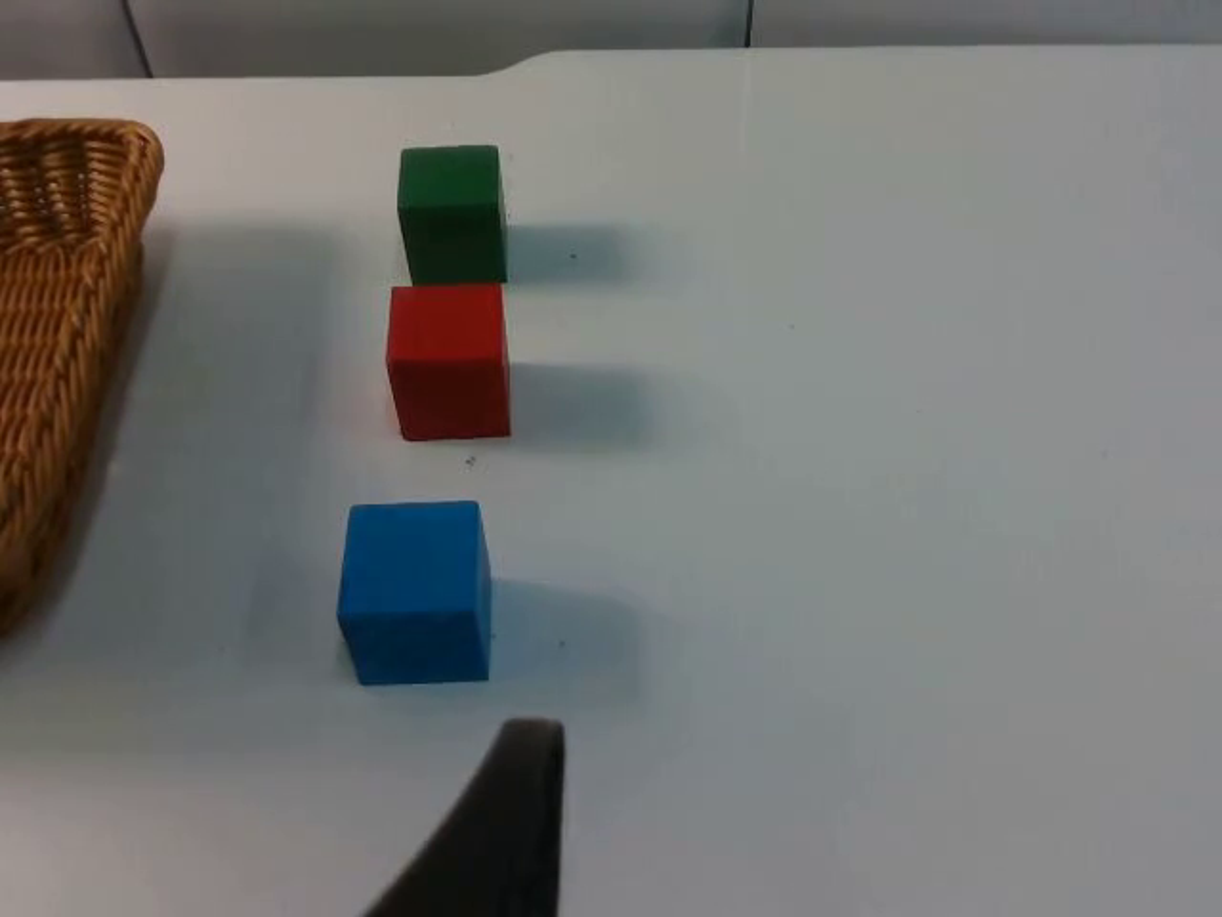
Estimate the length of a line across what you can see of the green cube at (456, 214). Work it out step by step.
True size ≈ 5.1 cm
Edges: (400, 217), (503, 213)
Size in pixels = √((503 − 400)² + (217 − 213)²) = 103 px
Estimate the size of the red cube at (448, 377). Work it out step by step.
True size ≈ 6.8 cm
Edges: (445, 287), (450, 438)
Size in pixels = √((450 − 445)² + (438 − 287)²) = 151 px
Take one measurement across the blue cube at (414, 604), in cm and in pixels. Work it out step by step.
True size ≈ 6.8 cm
Edges: (414, 505), (414, 682)
Size in pixels = 682 − 505 = 177 px
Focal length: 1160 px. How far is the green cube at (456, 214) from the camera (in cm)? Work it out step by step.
Depth = focal length × true size ÷ size in pixels = 1160 × 5.1 ÷ 103 = 57.4 cm
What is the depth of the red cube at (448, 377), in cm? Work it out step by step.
Depth = focal length × true size ÷ size in pixels = 1160 × 6.8 ÷ 151 = 52.2 cm
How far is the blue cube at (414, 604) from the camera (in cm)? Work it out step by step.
Depth = focal length × true size ÷ size in pixels = 1160 × 6.8 ÷ 177 = 44.6 cm
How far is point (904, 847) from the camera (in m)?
0.404
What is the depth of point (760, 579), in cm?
48.2
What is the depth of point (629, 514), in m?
0.506
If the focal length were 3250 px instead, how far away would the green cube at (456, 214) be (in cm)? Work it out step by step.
Depth = focal length × true size ÷ size in pixels = 3250 × 5.1 ÷ 103 = 160.9 cm
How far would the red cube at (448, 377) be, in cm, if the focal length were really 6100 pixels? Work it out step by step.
Depth = focal length × true size ÷ size in pixels = 6100 × 6.8 ÷ 151 = 274.7 cm
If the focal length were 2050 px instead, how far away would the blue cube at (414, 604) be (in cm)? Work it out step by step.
Depth = focal length × true size ÷ size in pixels = 2050 × 6.8 ÷ 177 = 78.8 cm
